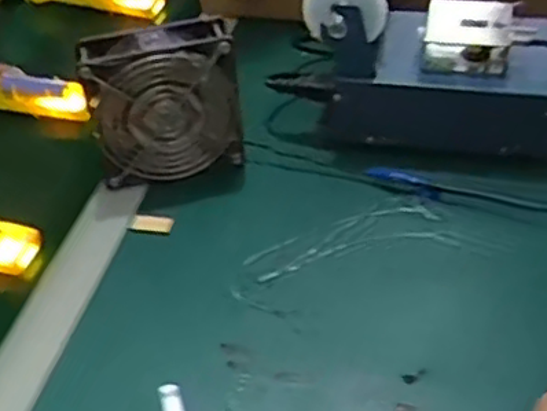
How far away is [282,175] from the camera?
659 mm

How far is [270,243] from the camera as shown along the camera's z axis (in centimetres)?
60.8

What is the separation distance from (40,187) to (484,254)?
55.0cm

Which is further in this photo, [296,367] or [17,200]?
[17,200]

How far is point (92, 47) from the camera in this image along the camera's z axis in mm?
604

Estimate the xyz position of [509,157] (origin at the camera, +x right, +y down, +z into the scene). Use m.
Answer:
(0.187, -0.038, 0.632)

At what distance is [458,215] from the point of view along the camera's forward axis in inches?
23.77

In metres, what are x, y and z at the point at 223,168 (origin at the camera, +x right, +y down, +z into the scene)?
(-0.042, -0.031, 0.662)

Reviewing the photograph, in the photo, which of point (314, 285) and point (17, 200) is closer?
point (314, 285)

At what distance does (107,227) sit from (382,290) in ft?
0.744

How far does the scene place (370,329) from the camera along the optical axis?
1.764 feet

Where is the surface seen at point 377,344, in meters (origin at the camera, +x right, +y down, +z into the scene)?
(0.070, 0.094, 0.529)

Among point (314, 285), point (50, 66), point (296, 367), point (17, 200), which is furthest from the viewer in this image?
point (50, 66)

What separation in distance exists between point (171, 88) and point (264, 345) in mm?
212

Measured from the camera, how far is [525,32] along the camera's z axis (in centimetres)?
62.4

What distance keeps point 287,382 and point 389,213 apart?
0.172 metres

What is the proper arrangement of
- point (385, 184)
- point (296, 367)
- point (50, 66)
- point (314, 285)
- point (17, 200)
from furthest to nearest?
point (50, 66)
point (17, 200)
point (385, 184)
point (314, 285)
point (296, 367)

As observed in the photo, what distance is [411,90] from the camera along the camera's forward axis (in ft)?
2.051

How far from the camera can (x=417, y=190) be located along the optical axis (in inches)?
24.62

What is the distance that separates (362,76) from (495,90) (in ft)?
0.336

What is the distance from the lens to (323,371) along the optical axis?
20.24 inches

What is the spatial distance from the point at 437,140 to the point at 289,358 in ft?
0.754

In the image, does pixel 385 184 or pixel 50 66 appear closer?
pixel 385 184
